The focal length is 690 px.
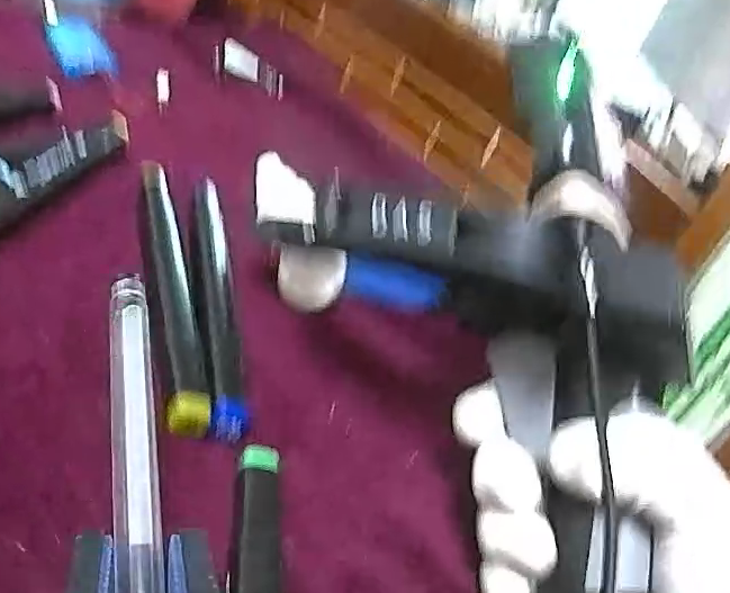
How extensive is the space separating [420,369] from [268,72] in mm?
317

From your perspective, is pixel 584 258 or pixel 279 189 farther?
pixel 279 189

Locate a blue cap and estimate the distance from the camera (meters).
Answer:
(231, 419), 0.223 meters

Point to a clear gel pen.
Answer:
(132, 401)

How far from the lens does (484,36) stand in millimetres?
1025

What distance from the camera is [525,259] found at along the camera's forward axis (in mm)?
207

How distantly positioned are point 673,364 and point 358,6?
1.09 meters

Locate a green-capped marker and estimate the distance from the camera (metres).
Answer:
(257, 522), 0.196 metres

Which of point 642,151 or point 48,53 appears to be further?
point 642,151

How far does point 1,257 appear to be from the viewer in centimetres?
22.9

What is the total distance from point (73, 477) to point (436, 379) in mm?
193

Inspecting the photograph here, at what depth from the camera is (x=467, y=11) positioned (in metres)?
1.06

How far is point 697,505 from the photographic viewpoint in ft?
0.68

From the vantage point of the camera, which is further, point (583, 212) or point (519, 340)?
point (519, 340)

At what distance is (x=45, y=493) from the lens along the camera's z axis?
0.554 feet

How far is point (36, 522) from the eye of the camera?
160 mm

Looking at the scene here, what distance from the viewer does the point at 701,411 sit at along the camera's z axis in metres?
1.04

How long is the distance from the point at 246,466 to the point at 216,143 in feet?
0.80

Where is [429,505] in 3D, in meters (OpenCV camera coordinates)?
(0.027, 0.078, 0.259)

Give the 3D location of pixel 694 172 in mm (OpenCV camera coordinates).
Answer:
(503, -187, 940)
